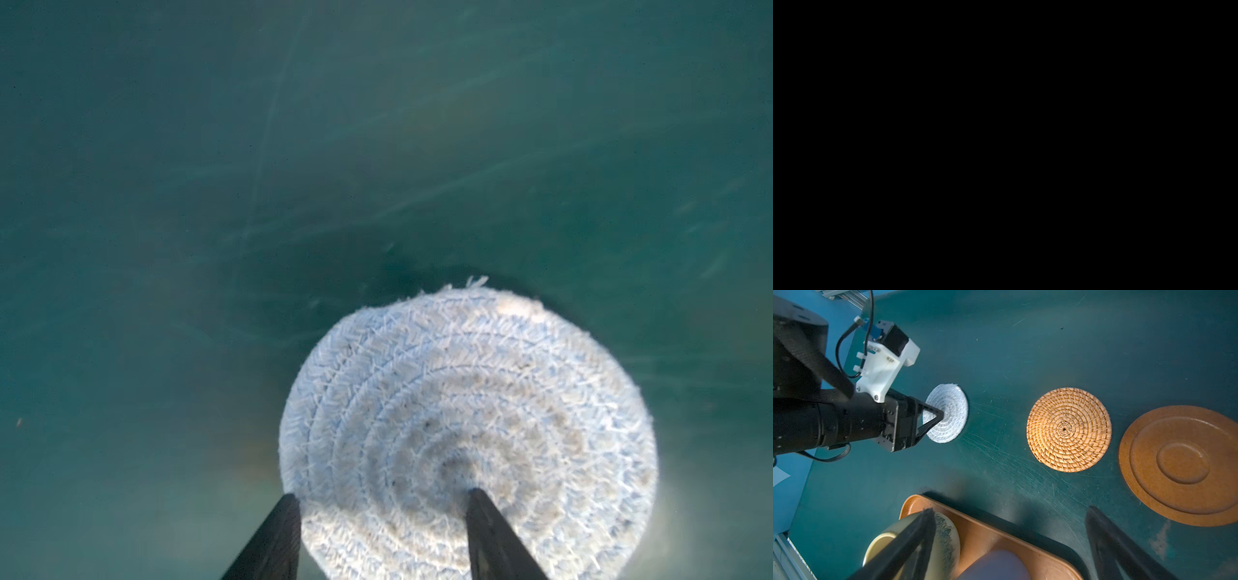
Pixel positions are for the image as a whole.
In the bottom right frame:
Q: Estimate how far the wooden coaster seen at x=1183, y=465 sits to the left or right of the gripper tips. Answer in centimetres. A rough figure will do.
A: Around 18 centimetres to the right.
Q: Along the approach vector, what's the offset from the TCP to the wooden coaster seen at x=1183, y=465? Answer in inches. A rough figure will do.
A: Roughly 3 inches.
